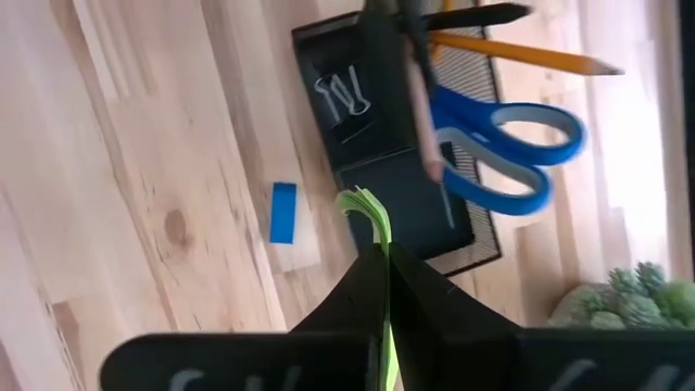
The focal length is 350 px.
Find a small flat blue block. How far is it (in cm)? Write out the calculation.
Pixel: (283, 212)
Opposite edges: (281, 242), (284, 182)
Apparent size = √((284 - 281)² + (242 - 182)²) = 60 px
True size ≈ 5.0 cm
Depth = focal length × true size / apparent size = 350 × 5.0 / 60 = 29.2 cm
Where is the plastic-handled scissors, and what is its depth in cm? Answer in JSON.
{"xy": [510, 152], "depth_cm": 16.9}
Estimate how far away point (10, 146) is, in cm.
25.6
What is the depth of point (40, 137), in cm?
25.8
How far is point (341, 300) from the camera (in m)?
0.069
